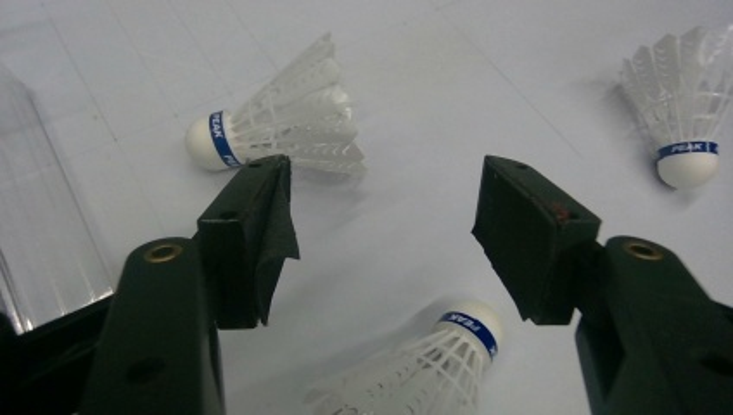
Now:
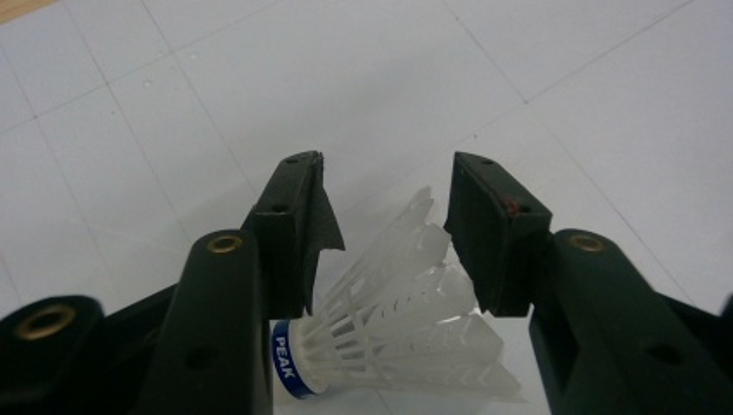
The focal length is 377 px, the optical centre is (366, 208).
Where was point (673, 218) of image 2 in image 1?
[531, 74]
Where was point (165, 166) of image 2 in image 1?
[193, 25]
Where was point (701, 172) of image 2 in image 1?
[548, 52]
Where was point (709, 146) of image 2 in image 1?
[553, 39]
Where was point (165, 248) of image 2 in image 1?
[192, 68]
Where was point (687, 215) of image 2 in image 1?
[540, 73]
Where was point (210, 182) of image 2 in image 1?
[224, 35]
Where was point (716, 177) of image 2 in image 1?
[557, 55]
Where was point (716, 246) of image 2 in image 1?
[558, 90]
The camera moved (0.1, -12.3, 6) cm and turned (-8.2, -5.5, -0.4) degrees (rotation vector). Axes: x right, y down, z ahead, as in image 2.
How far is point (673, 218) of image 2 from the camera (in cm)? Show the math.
Same point in image 1: (531, 74)
Lens distortion: small
With the camera's turn undone = (531, 74) rotated by (8.2, 5.5, 0.4) degrees = (591, 2)
Parallax in y = 2 − 218 = -216 px
Pixels from centre = 2 − 208 = -206 px
Depth = (focal length × move down − pixels from centre × move ahead) / parallax = (377 × (-12.3) − (-206) × 6) / (-216) = (-4637.1 − (-1236)) / (-216) = -3401.1 / (-216) = 15.7 cm
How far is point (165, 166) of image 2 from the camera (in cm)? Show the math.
Same point in image 1: (193, 25)
Lens distortion: small
With the camera's turn undone = (193, 25) rotated by (8.2, 5.5, 0.4) degrees = (224, -39)
Parallax in y = -39 − 166 = -205 px
Pixels from centre = -39 − 208 = -247 px
Depth = (focal length × move down − pixels from centre × move ahead) / parallax = (377 × (-12.3) − (-247) × 6) / (-205) = (-4637.1 − (-1482)) / (-205) = -3155.1 / (-205) = 15.4 cm
